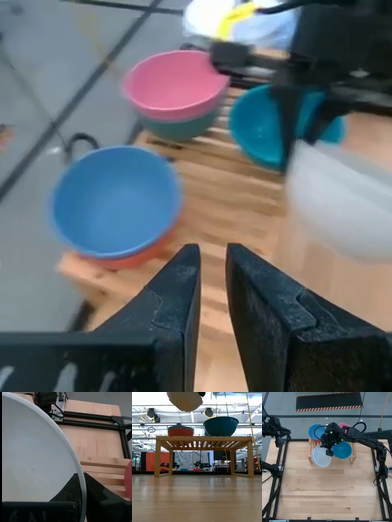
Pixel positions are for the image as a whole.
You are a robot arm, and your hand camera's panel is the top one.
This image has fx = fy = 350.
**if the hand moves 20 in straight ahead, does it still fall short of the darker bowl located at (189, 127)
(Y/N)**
N

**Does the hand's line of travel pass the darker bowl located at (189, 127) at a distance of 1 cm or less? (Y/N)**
N

